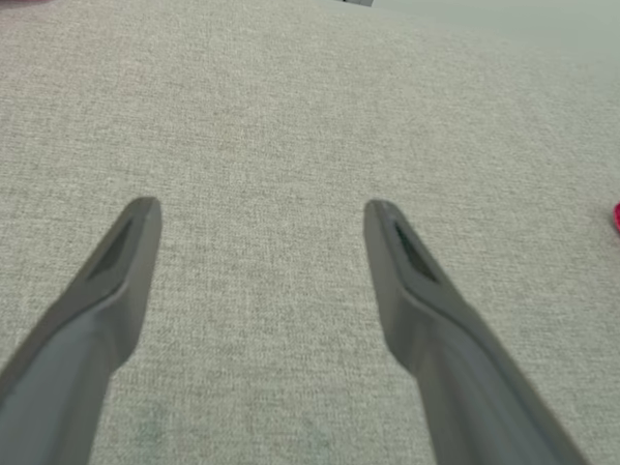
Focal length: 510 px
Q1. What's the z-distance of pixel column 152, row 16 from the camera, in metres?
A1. 0.293m

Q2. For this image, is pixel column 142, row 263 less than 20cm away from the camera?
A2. yes

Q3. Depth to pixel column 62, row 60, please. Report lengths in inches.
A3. 9.3in

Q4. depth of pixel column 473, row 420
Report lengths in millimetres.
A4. 69mm

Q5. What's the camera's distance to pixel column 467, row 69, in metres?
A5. 0.349m

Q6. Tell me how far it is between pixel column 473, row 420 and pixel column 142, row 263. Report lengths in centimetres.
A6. 5.7cm

